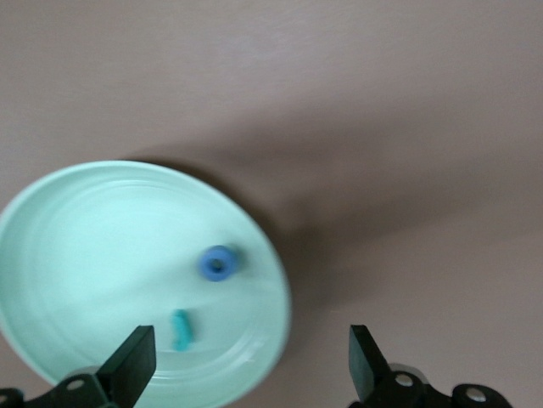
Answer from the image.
Determine if the end effector, advanced 4 centimetres along its pointing direction, would still be short of the pale mint-green round plate near (104, 240).
A: No B: Yes
B: Yes
Sideways, where's the pale mint-green round plate near (104, 240) compared to the fingertips?
A: 10.5 centimetres to the left B: 10.5 centimetres to the right
A: 10.5 centimetres to the left
